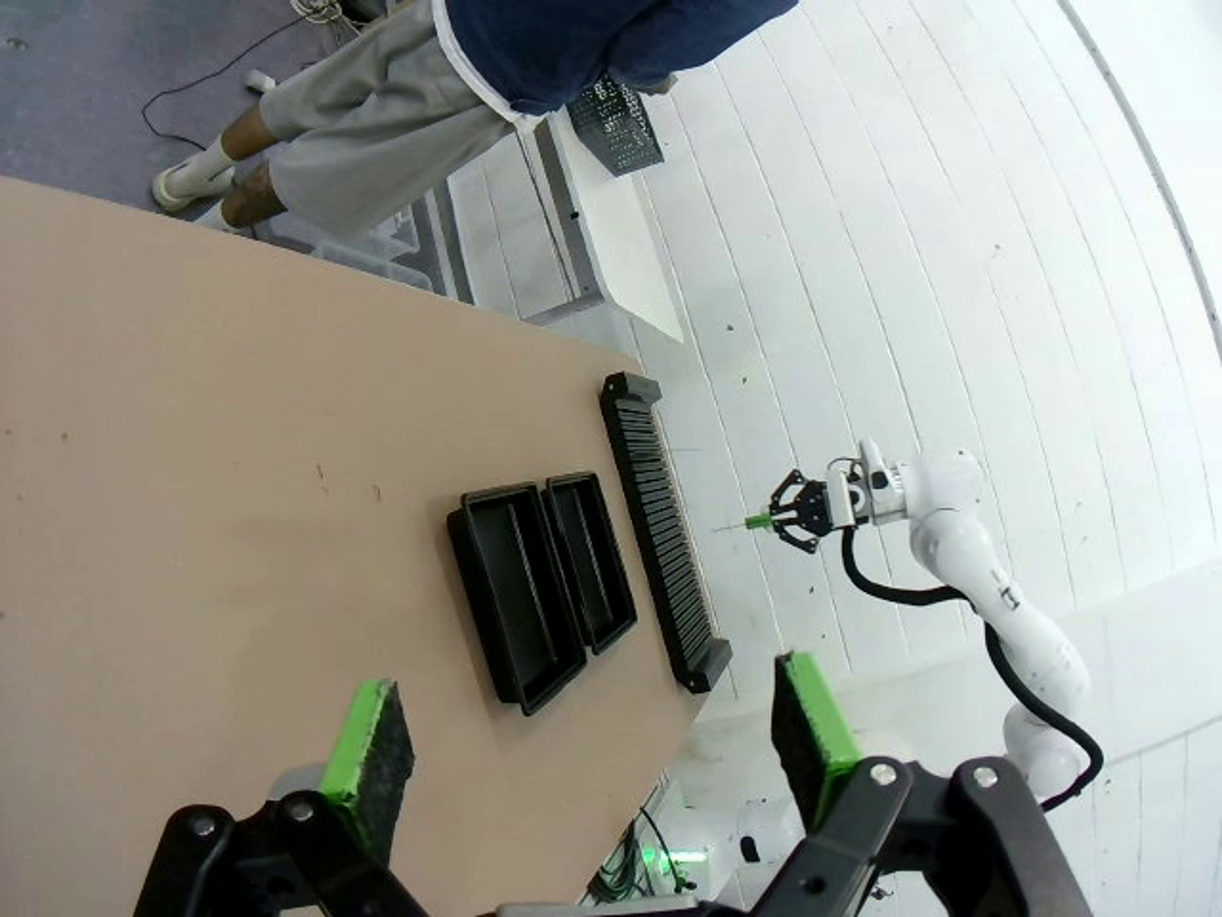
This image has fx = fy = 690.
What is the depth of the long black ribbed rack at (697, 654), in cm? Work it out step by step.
Actual size ≈ 47.6 cm
Opposite edges: (623, 374), (709, 689)
Size in the image = √((709 − 623)² + (689 − 374)²) = 327 px
Depth = focal length × actual size ÷ size in the image = 690 × 47.6 ÷ 327 = 100.4 cm
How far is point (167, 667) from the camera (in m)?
0.29
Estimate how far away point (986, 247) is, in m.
1.77
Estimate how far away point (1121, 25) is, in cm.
153.3
